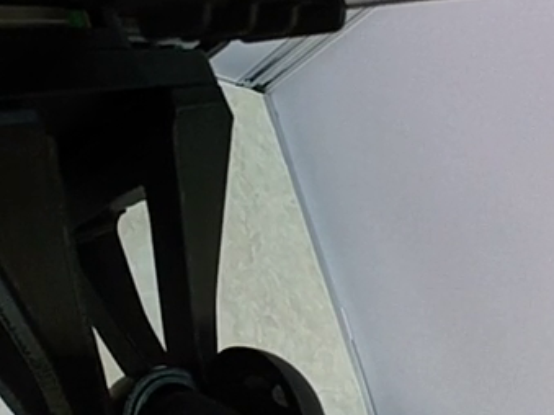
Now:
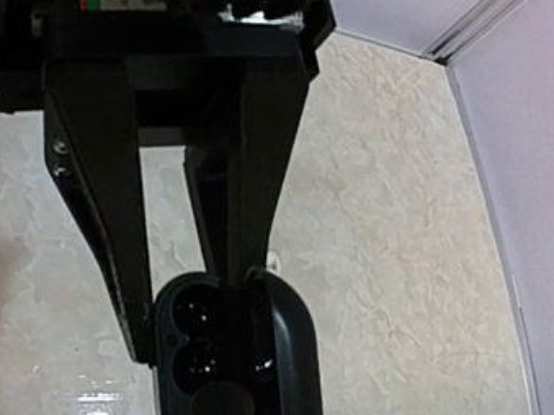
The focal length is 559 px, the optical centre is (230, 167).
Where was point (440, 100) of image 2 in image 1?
[259, 130]
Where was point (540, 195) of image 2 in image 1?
[367, 225]
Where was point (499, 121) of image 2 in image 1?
[321, 151]
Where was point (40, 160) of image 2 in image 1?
out of view
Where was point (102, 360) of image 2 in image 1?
out of view
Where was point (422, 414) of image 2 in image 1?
out of view
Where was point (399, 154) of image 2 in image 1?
hidden
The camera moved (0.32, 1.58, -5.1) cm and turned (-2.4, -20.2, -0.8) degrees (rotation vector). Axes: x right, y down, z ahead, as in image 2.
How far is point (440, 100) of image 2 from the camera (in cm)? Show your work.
Same point in image 1: (259, 130)
Lens distortion: too large to triangulate
Depth ≈ 75.0 cm
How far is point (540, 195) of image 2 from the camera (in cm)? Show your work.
Same point in image 1: (367, 225)
Lens distortion: too large to triangulate
Depth ≈ 65.3 cm
